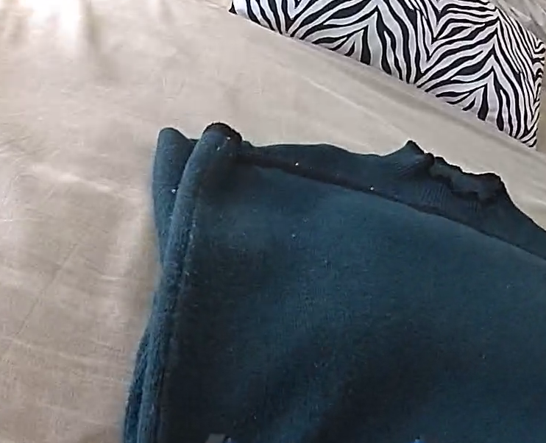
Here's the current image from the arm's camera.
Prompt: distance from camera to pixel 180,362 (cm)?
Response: Its depth is about 16.1 cm.

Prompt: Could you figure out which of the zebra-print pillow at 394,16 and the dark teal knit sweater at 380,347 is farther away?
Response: The zebra-print pillow.

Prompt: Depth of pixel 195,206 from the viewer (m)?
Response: About 0.230 m from the camera.

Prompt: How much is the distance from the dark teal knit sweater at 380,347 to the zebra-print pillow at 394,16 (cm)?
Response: They're about 66.1 cm apart.

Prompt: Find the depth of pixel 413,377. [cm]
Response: 19.6 cm, roughly.

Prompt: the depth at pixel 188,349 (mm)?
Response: 166 mm from the camera.

